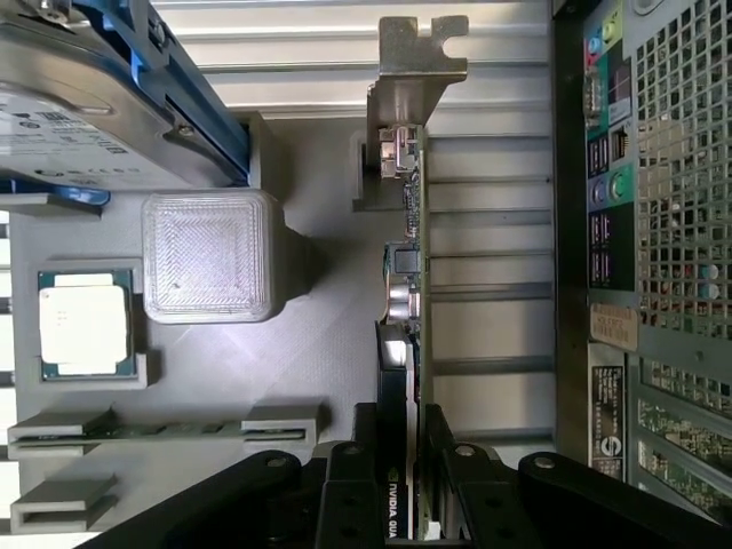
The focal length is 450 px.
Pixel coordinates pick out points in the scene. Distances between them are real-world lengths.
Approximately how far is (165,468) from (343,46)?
24.2 cm

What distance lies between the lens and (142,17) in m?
0.099

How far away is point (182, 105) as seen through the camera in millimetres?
129

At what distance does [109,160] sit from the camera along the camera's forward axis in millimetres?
170

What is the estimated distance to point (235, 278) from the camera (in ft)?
0.316

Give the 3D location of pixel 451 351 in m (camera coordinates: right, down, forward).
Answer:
(0.045, 0.039, 0.242)

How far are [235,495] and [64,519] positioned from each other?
179mm

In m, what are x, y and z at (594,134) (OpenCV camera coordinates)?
(0.108, -0.069, 0.213)

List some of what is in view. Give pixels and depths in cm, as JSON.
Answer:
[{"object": "silver end bracket", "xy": [418, 69], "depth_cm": 11.4}, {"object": "memory stick", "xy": [161, 430], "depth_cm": 22.7}, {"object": "processor chip", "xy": [84, 324], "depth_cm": 21.8}, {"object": "green card", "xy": [408, 263], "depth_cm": 14.7}]

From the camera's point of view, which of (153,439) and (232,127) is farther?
(153,439)

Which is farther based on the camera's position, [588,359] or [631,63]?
[588,359]

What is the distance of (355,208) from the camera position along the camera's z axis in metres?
0.234

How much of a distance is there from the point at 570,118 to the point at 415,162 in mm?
118

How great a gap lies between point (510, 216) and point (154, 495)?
0.783ft

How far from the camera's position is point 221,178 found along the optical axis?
199 millimetres

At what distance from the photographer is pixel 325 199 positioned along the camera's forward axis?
0.766ft

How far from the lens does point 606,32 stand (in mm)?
200
